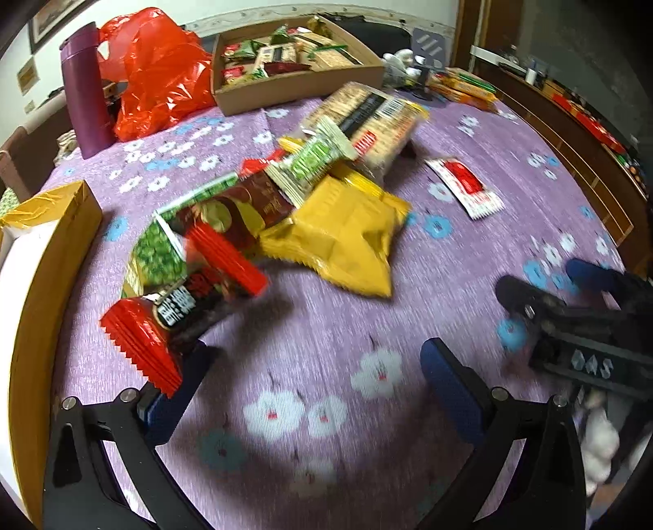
I'm trying to figure out if the long cracker pack at (367, 122) or the purple flowered tablecloth at (310, 326) is closer to the camera. Which?

the purple flowered tablecloth

Note to self: check how much farther the green-white wafer at (314, 163) is from the camera than the green pea pack at (159, 253).

3.9 centimetres

Report the depth value at the point at (403, 282).

13.2 centimetres

